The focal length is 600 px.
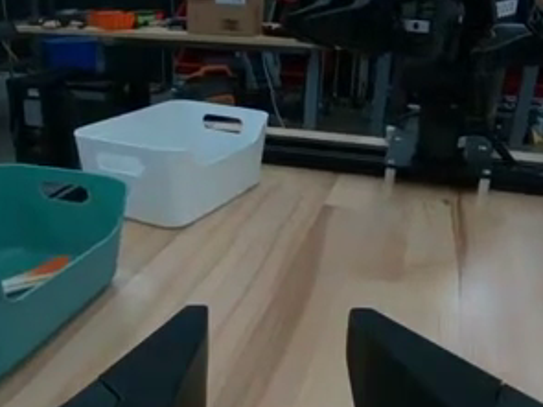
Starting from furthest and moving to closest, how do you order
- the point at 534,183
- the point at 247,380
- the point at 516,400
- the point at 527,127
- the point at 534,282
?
the point at 527,127 > the point at 534,183 > the point at 534,282 > the point at 247,380 > the point at 516,400

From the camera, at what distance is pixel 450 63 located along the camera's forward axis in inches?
26.37

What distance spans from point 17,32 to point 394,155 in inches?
118.72

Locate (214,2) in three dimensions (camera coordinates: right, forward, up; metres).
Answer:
(-0.271, 2.821, 0.932)

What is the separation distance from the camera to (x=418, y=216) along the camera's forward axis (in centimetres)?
63.4

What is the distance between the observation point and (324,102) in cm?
377.9

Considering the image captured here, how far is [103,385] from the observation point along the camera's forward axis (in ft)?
0.232

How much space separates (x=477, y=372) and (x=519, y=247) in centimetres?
53.2

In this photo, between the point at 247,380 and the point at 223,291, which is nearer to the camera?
the point at 247,380

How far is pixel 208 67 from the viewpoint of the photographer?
3.373 metres

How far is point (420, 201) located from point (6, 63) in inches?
146.34

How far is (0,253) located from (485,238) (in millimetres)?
445

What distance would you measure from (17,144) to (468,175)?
287.4cm

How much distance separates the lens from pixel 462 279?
50.5 centimetres

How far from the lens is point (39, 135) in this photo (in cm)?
302.8

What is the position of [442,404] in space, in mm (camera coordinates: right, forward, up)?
(20, 70, -23)

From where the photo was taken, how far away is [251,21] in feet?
9.290

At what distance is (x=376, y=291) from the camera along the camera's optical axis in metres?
0.479

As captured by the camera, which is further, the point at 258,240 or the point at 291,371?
the point at 258,240

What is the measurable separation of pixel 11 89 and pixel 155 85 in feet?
2.506

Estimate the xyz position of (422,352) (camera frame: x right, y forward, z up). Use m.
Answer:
(0.021, 0.085, -0.021)

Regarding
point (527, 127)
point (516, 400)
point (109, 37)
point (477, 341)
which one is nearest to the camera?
point (516, 400)

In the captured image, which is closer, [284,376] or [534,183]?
[284,376]
